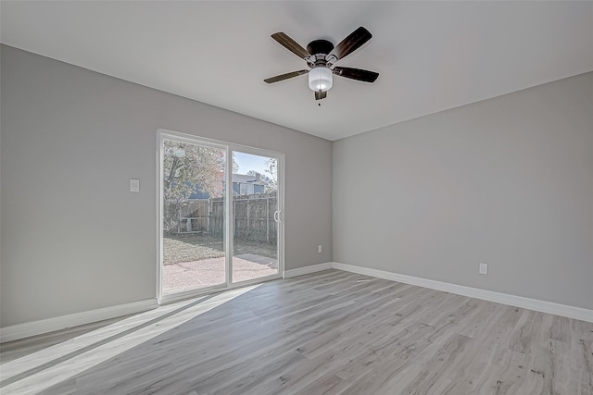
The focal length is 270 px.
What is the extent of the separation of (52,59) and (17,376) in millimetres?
2672

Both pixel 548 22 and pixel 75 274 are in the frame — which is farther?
pixel 75 274

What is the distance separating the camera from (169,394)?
1672 mm

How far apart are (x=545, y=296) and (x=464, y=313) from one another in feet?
3.04

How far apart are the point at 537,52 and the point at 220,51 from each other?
9.44 feet

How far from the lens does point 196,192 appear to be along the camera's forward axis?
3.57 metres

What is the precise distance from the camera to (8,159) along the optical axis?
237 centimetres

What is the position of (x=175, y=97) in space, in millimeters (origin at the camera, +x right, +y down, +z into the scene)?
(-1506, -1247, 3371)

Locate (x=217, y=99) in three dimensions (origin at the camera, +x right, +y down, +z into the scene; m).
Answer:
(-1.02, -1.26, 3.48)

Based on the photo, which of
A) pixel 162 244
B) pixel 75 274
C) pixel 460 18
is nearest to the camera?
pixel 460 18

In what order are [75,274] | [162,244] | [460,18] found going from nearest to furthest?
[460,18]
[75,274]
[162,244]

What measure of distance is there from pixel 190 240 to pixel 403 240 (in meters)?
3.14

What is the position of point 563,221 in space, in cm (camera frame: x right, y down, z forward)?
(288, 26, 292)

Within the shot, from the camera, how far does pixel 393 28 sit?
2.15 metres

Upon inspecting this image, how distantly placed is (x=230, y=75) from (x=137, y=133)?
4.15 ft

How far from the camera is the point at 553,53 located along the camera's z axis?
247 centimetres

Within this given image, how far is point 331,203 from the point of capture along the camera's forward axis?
533cm

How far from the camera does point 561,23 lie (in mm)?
2074

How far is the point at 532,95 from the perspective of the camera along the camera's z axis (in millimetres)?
3137

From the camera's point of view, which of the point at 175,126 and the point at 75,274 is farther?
the point at 175,126

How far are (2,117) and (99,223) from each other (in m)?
1.18

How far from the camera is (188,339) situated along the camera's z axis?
2.38 meters

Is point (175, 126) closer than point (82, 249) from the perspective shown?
No
